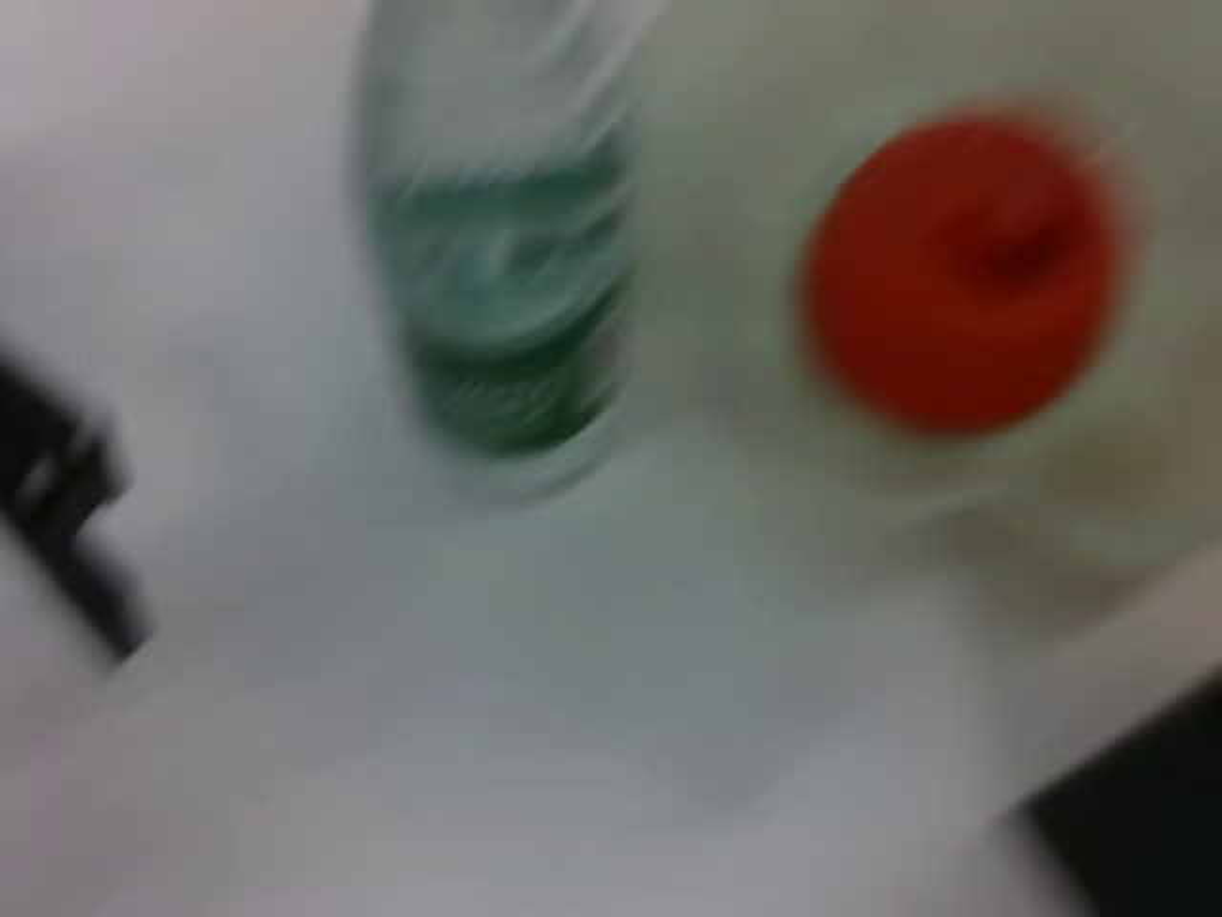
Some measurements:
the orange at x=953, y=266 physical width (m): 0.08
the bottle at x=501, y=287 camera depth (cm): 24
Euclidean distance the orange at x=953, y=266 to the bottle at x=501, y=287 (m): 0.12
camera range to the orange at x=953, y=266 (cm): 29
